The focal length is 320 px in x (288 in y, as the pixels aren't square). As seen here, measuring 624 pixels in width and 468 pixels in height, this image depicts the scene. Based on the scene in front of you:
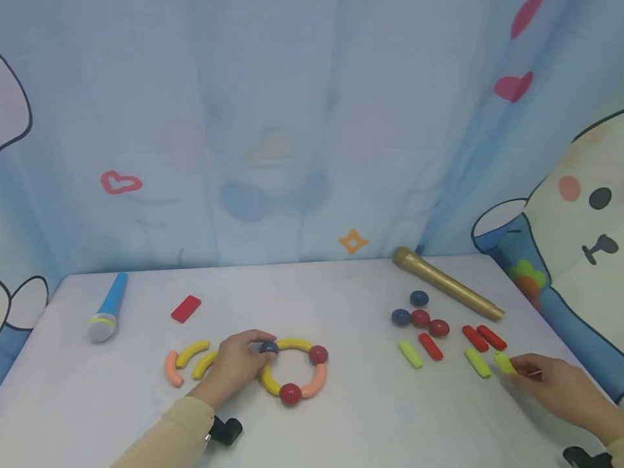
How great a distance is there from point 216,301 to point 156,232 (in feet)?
0.683

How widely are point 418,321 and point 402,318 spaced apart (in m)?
0.028

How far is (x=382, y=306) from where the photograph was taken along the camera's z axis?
0.683m

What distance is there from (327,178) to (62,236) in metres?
0.538

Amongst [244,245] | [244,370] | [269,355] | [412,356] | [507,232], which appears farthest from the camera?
[507,232]

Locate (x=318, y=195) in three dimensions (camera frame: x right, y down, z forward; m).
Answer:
(0.011, -0.081, 0.604)

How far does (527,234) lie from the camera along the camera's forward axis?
2.556ft

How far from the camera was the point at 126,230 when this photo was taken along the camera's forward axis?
2.048ft

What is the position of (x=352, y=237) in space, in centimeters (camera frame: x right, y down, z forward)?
(8.5, 0.9, 71.8)

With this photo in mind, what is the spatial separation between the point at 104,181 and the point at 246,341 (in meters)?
0.389

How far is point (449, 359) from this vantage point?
0.594 metres

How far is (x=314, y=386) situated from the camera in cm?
53.0

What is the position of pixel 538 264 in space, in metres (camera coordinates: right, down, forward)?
(0.466, 0.071, 0.738)

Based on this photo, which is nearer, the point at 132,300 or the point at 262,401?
the point at 262,401

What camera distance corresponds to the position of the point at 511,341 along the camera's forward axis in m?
0.630

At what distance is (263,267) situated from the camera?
2.515ft

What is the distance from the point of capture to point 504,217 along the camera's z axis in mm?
740

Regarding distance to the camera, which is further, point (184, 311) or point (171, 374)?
point (184, 311)

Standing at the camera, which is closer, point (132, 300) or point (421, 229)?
point (132, 300)

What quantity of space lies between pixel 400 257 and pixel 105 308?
63.7cm

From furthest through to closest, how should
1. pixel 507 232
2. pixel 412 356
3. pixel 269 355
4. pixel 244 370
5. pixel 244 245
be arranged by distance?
pixel 507 232 > pixel 244 245 > pixel 412 356 > pixel 269 355 > pixel 244 370

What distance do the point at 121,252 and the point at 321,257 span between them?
460mm

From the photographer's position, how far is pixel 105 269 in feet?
2.248
